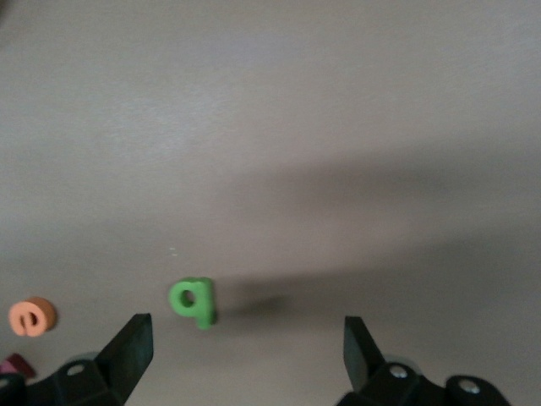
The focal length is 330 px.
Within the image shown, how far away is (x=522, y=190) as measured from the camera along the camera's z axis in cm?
18.3

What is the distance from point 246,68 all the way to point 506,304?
20.7cm

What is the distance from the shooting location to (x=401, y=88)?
0.179 meters

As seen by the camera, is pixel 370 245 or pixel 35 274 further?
pixel 35 274

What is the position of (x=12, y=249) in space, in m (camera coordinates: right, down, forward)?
(-0.172, 0.030, 0.214)

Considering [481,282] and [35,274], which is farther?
[35,274]

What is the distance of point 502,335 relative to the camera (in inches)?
7.79

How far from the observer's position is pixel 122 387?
12.0cm

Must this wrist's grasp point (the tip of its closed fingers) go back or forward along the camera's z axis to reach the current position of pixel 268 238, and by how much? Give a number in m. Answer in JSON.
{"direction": "forward", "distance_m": 0.036}

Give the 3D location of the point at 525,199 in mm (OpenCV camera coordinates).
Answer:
(143, -3, 183)

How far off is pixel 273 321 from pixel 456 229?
12.4 cm

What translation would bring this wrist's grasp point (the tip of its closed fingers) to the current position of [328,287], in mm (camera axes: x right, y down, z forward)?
(45, -9, 38)

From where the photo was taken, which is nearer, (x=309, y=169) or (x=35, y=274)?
(x=309, y=169)

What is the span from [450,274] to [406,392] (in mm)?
121

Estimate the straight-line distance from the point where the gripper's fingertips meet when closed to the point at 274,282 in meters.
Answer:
0.043

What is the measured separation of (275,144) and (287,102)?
2.4 centimetres

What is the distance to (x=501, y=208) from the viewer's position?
7.29 inches

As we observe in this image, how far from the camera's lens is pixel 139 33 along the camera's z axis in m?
0.185

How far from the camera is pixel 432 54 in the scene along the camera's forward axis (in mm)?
174

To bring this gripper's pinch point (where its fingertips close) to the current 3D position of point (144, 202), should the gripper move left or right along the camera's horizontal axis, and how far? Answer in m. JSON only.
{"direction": "left", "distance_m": 0.069}

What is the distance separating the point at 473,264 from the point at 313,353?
112 millimetres

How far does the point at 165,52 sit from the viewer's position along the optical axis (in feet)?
0.608

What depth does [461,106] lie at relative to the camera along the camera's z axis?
0.583 ft

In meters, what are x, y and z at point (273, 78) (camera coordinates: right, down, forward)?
(0.000, -0.071, 0.183)

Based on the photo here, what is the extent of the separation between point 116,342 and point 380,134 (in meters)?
0.163
